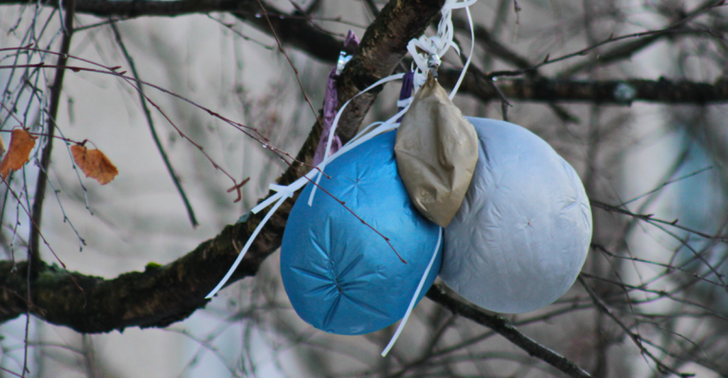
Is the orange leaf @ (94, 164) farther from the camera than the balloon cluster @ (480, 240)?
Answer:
Yes
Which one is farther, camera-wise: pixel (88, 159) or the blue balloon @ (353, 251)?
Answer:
Pixel (88, 159)
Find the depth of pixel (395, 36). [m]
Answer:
0.645 meters
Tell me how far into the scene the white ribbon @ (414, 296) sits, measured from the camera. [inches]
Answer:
21.8 inches
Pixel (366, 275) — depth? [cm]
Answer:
53.5 centimeters
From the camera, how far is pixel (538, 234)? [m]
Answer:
0.550 meters
